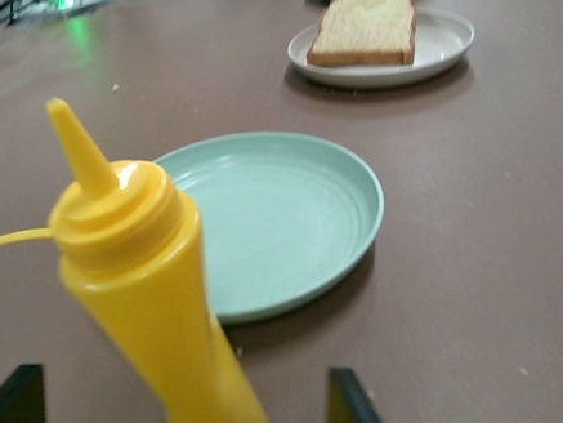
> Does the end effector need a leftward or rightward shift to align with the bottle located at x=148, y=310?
Left, judging by the image.
